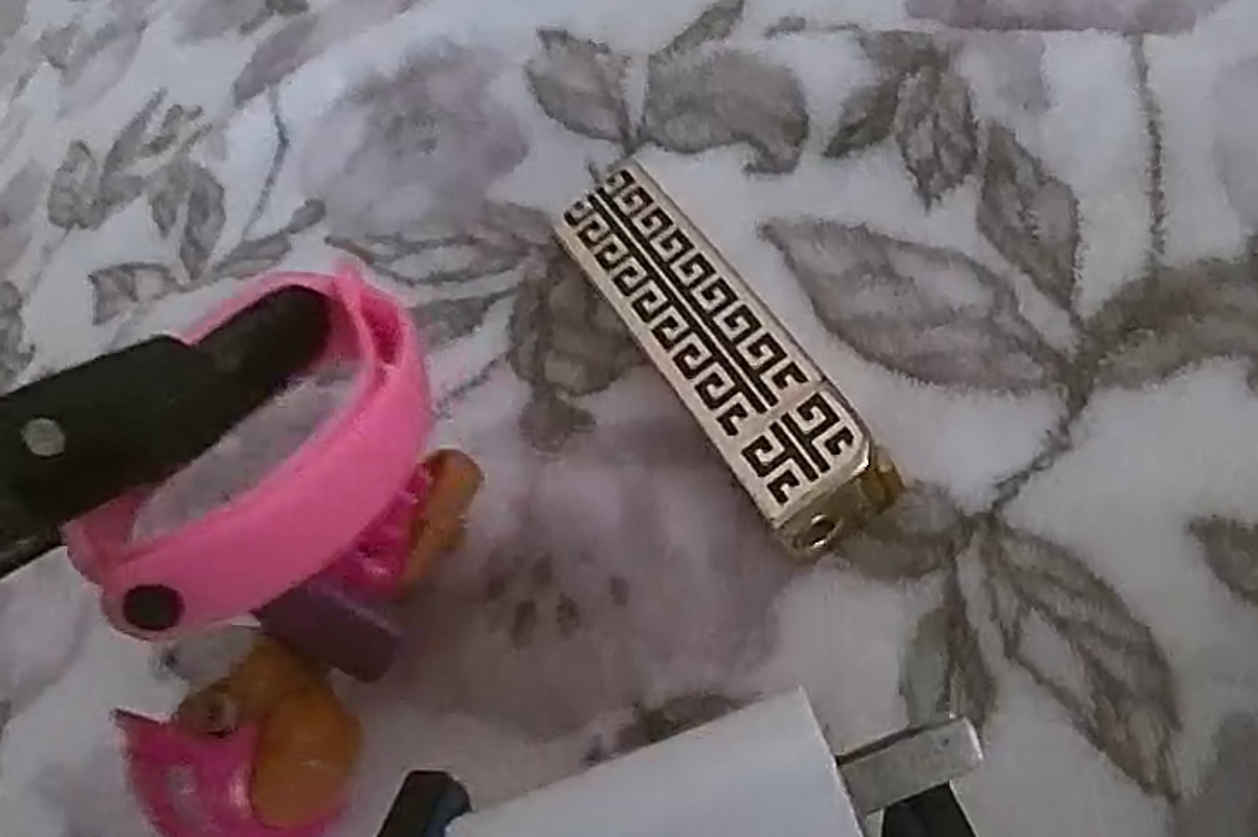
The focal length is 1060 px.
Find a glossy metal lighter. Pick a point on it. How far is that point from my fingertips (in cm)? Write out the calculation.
Where the fingertips would meet: at (674, 811), depth ≈ 12.9 cm
Glossy metal lighter: at (733, 359), depth ≈ 16.4 cm
Forward = object depth − fingertip depth = 16.4 − 12.9 = 3.5 cm
Right of the fingertips ≈ 0.9 cm
Down from the fingertips ≈ -6.1 cm
Distance = √(forward² + right² + down²) = √(3.5² + 0.9² + (-6.1)²) = 7.1 cm
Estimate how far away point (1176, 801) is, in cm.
12.9
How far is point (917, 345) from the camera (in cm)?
16.9
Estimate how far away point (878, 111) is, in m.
0.182
